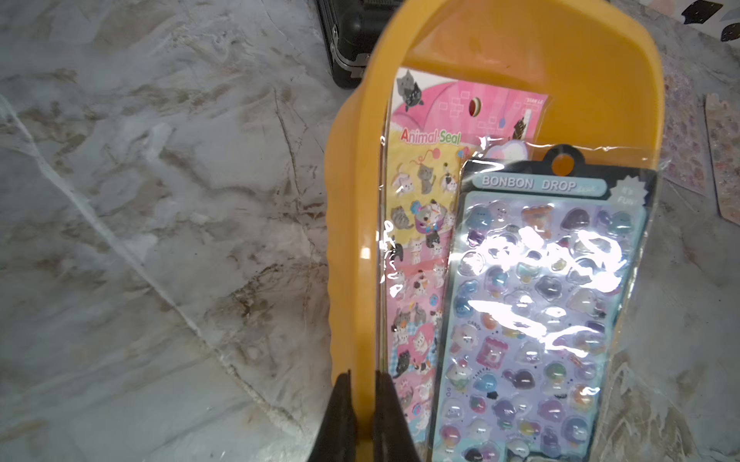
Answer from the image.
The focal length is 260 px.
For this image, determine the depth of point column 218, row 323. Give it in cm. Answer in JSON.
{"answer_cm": 17.3}
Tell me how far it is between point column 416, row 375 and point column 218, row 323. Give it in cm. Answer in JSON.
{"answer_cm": 13.1}
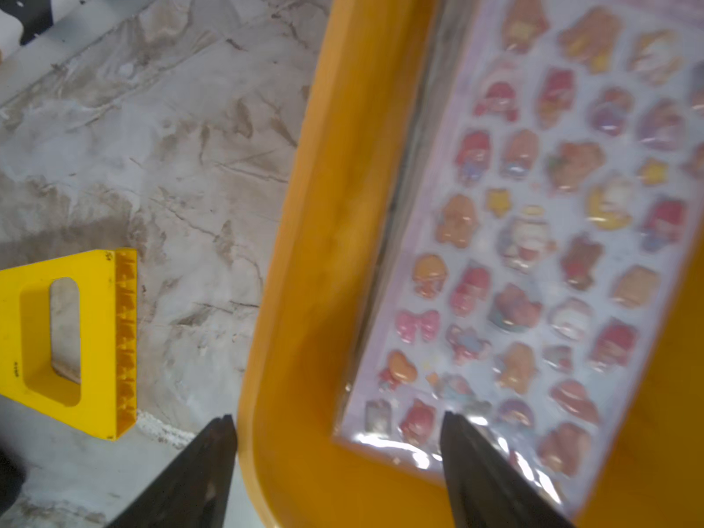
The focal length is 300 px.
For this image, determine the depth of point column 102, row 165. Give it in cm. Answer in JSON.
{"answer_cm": 15.3}
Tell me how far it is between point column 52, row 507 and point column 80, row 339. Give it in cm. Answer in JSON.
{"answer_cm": 11.9}
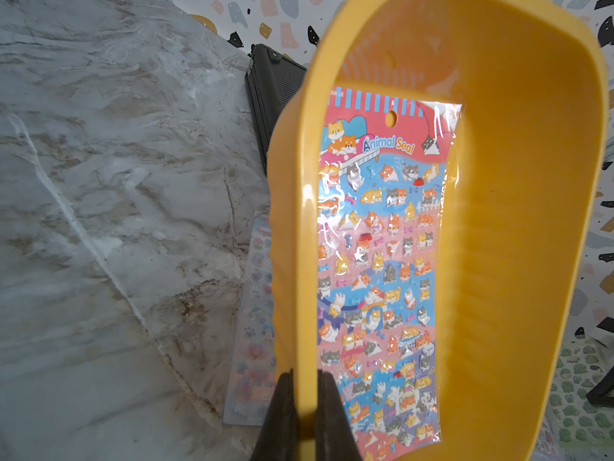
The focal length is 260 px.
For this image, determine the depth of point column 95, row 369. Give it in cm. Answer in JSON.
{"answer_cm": 16.4}
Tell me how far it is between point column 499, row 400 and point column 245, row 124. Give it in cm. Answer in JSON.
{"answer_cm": 38.0}
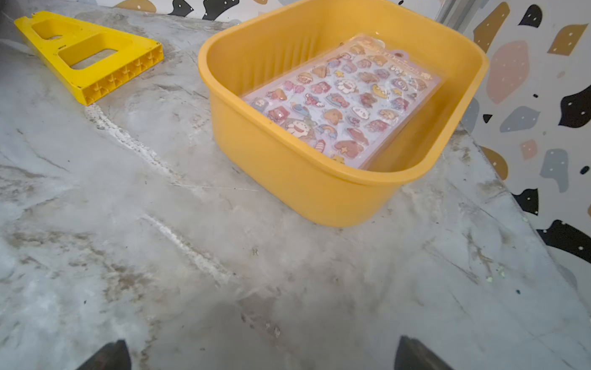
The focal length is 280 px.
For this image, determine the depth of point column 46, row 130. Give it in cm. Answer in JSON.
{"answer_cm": 19.5}
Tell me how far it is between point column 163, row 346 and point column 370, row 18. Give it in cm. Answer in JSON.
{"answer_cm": 33.6}
